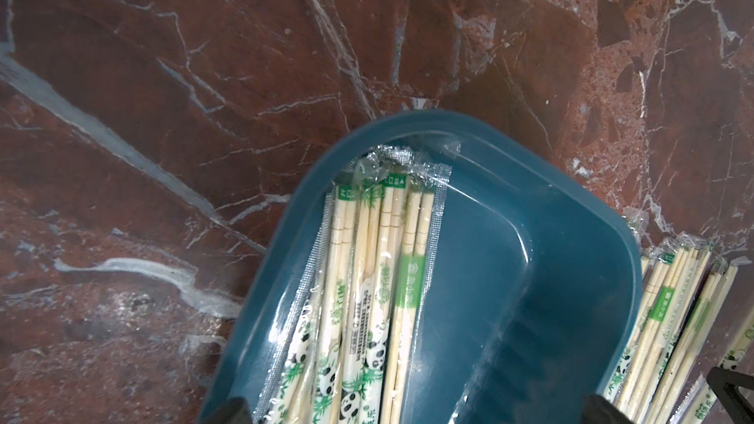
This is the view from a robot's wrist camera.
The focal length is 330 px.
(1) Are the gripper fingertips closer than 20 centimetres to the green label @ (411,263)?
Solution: Yes.
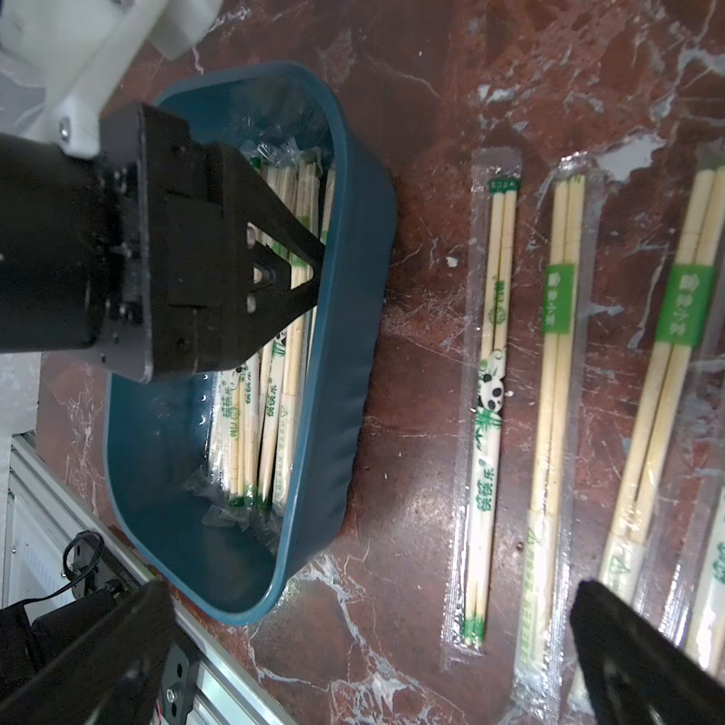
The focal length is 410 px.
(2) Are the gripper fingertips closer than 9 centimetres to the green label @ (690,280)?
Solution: No.
